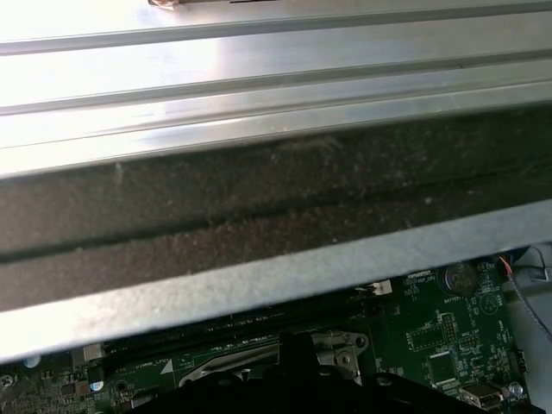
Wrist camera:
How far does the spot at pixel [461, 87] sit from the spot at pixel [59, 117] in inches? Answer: 11
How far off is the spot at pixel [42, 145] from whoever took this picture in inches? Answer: 8
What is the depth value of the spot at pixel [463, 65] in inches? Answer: 10
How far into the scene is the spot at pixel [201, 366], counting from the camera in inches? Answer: 7
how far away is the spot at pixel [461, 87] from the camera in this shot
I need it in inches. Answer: 10
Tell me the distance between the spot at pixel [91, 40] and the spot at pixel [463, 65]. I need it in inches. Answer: 10
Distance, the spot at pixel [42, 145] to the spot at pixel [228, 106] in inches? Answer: 4
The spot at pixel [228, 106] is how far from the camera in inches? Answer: 9
